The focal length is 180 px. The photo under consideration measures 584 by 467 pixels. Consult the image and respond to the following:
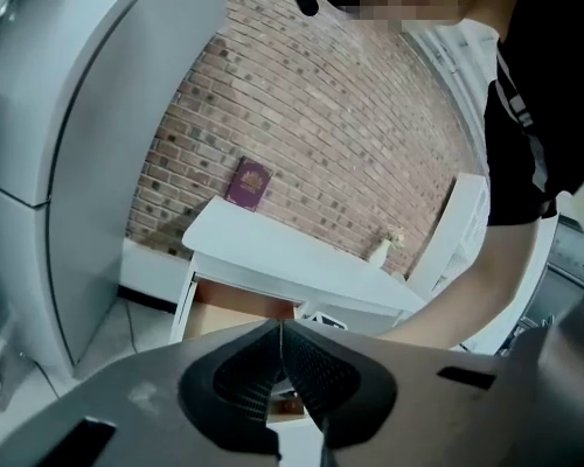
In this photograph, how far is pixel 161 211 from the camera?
68.6 centimetres

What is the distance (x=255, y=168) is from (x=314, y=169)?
31.9 cm

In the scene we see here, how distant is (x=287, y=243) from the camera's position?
24.17 inches

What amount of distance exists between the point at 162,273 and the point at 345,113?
126.6cm

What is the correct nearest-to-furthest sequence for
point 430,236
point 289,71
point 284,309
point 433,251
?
1. point 284,309
2. point 289,71
3. point 433,251
4. point 430,236

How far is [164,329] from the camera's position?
2.243ft

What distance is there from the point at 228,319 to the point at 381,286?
0.625m

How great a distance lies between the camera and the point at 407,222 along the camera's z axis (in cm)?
127.1

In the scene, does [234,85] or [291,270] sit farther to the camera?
[234,85]

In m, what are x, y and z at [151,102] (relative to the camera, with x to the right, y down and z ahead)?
(-0.441, -0.427, 0.383)

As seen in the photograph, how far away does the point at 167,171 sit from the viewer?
64.2 centimetres

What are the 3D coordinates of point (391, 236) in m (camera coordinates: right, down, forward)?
(0.639, 0.019, 1.065)

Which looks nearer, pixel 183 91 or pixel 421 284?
pixel 183 91

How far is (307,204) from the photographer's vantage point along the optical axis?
937mm

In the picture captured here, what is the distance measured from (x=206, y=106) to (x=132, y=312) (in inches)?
41.37

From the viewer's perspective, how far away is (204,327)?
1.261 feet

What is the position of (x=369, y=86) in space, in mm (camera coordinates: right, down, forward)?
(467, -843, 814)

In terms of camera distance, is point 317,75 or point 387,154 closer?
point 317,75

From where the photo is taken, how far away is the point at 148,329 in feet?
2.065

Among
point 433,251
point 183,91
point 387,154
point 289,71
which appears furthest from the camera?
point 433,251

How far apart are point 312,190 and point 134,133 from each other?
0.807 meters

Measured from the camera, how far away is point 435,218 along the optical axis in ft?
4.619

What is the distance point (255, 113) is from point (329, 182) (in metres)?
0.514
